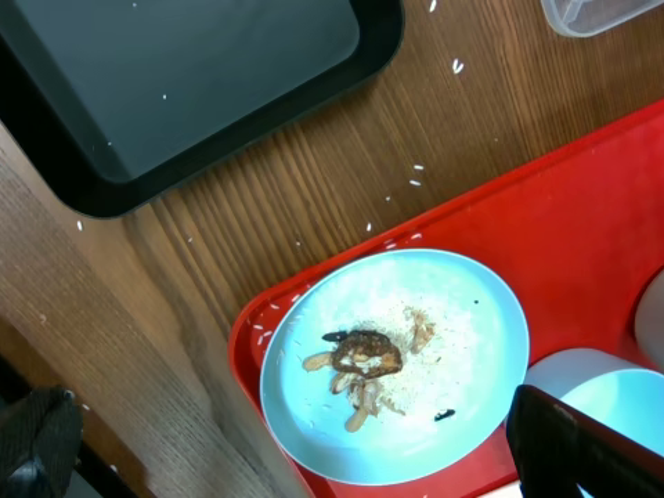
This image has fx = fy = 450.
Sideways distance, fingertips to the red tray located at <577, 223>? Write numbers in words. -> right: nineteen centimetres
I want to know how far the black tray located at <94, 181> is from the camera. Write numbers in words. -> twenty-five centimetres
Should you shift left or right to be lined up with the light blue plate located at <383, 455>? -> right
